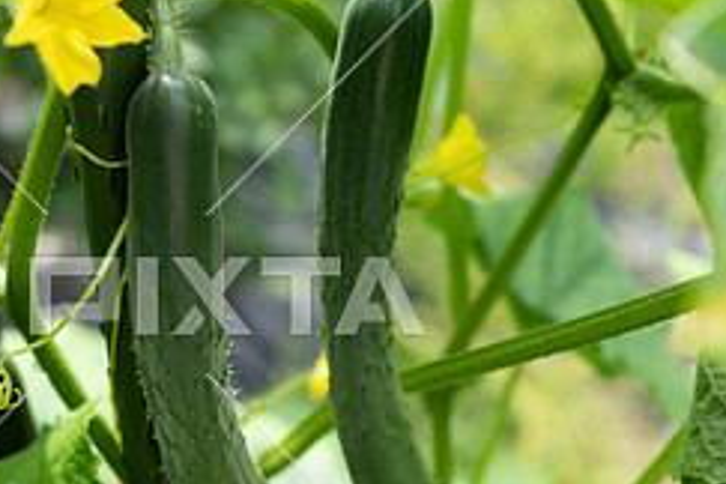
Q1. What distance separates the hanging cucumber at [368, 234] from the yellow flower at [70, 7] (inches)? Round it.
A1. around 5 inches

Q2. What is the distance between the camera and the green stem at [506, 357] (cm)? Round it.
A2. around 60 centimeters

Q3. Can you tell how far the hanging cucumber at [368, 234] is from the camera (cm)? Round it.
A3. around 57 centimeters

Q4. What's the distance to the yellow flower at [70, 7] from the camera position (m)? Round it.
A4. around 0.53 meters

